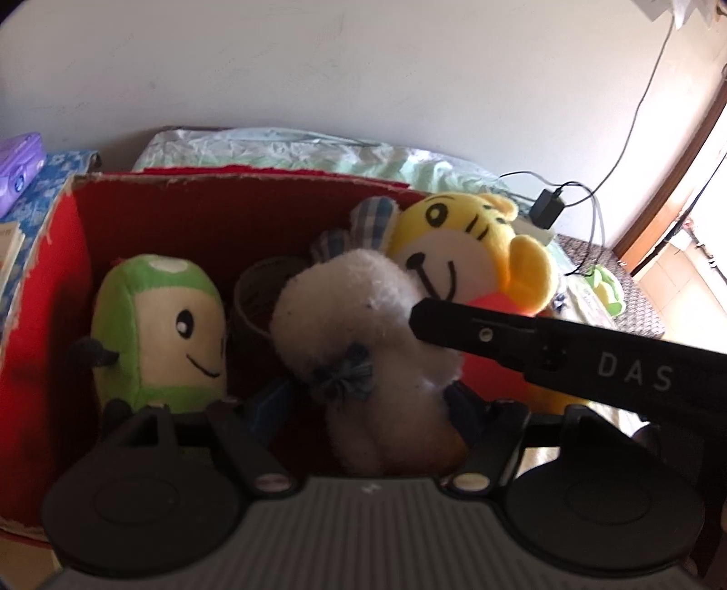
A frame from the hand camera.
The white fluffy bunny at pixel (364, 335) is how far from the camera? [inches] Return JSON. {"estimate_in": 5.4}
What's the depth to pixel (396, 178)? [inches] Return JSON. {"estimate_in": 21.4}
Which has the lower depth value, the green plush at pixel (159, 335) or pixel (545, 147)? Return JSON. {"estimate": "green plush at pixel (159, 335)"}
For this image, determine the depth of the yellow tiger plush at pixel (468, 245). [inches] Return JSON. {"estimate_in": 7.5}
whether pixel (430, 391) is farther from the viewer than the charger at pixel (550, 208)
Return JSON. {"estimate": false}
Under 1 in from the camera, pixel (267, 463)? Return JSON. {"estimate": false}
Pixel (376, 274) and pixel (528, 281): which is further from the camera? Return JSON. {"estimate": "pixel (528, 281)"}
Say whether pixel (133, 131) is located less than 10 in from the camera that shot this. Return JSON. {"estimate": false}
